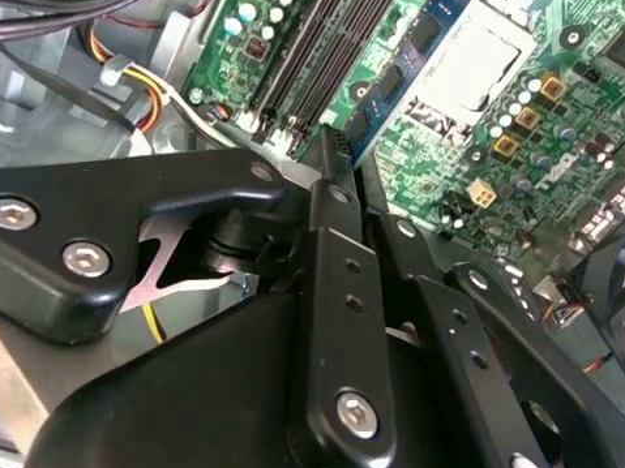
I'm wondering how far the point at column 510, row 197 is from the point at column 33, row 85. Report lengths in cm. 27.1
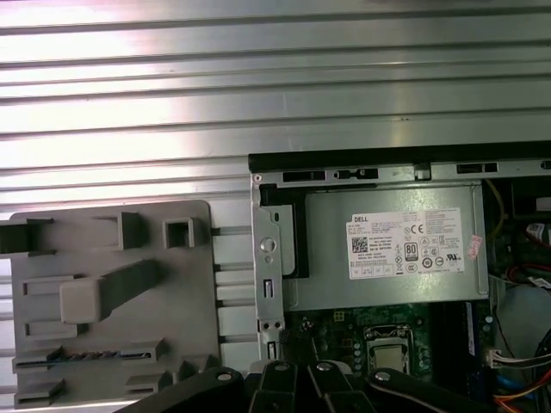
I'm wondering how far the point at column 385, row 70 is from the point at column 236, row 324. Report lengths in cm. 33.2
